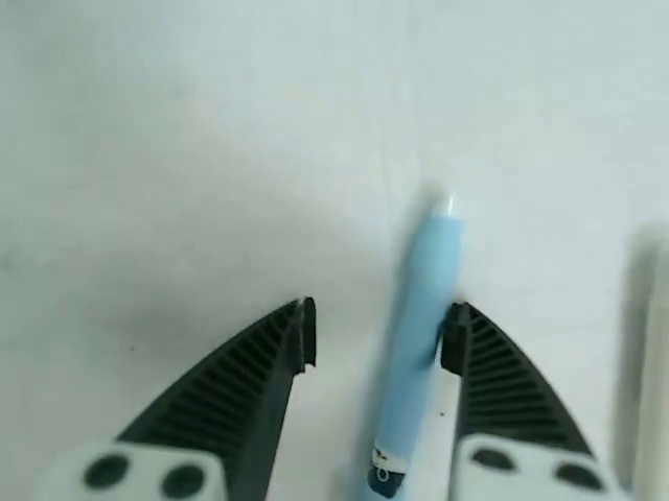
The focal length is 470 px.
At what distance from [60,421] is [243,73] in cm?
11.8

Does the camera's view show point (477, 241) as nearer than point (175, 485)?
No

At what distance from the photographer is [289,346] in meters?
0.115

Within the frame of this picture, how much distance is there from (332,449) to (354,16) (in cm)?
12.1

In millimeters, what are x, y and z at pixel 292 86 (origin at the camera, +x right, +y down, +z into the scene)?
(-9, -38, 114)

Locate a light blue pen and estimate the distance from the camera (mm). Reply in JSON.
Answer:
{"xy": [417, 314], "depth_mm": 127}

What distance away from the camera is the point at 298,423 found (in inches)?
5.65

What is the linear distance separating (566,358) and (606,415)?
2.3 cm

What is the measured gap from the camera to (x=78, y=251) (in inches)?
5.05

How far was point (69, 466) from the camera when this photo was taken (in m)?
0.075

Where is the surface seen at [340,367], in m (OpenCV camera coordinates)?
(0.003, 0.036, 0.138)

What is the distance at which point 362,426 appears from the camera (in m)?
0.144

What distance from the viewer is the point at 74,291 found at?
13.2cm

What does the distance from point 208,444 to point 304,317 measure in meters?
0.048

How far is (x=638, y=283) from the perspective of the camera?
126 millimetres

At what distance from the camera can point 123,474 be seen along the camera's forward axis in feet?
0.242
